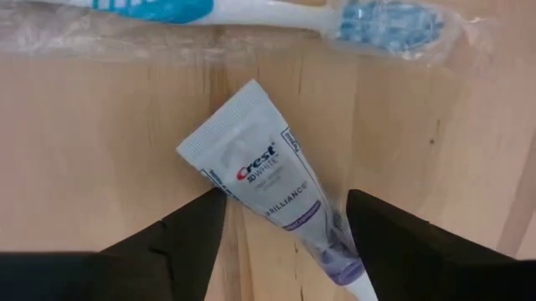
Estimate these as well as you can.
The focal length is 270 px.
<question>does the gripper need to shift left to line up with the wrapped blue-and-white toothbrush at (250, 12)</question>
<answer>Yep.</answer>
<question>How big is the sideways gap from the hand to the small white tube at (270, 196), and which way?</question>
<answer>Left 1 cm.</answer>
